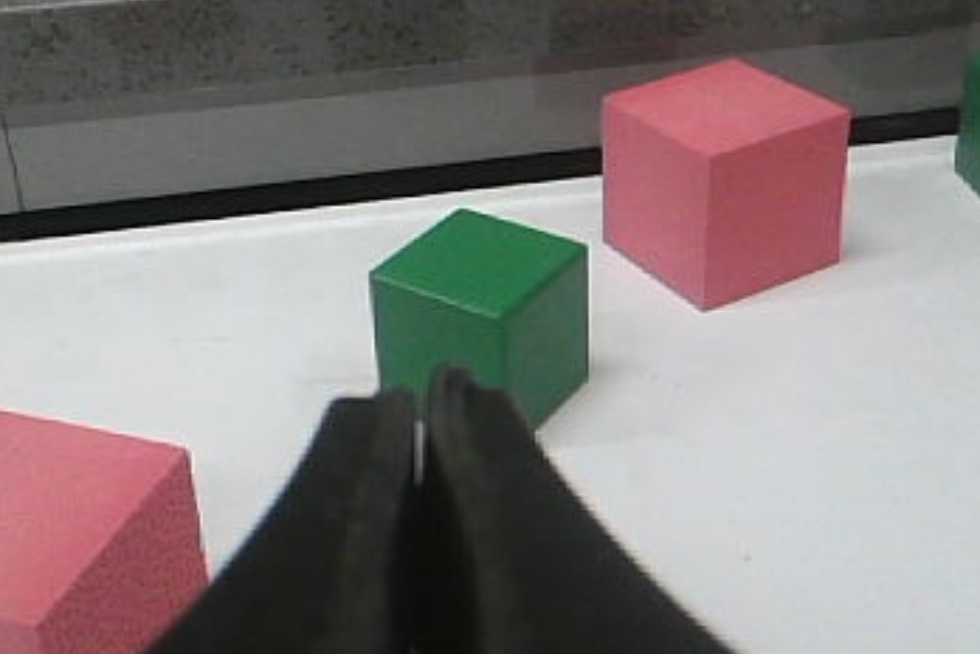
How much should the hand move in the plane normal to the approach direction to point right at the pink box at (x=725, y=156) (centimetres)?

10.4 to the right, 8.0 down

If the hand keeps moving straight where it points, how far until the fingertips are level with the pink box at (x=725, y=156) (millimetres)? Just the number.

319

